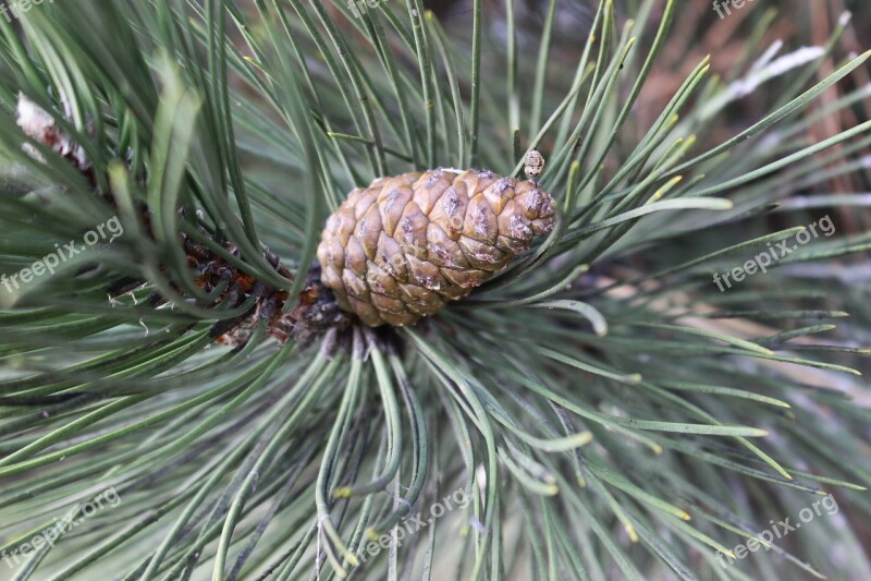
What is the depth value of the brown pine cone at [427, 241]? Use millimetres.

248 mm

Guess how far pixel [517, 212] is from the lens. Use millimetres.

235 mm

camera to pixel [112, 233] distance pls
Use millimetres.

217 mm

What's the depth of pixel [99, 172] in this frame? Use millimetres.

215 mm

What's the distance from my viewpoint to pixel [1, 77]? Use millimetres.

218 mm

Could you tell me how far apart pixel [1, 77] and the brown pine cone at [427, 241] really are? Use millimetres.

106 mm

What's the as-the-crow-flies distance from pixel [112, 233] to pixel [99, 172]? Use millimetres.

14 mm

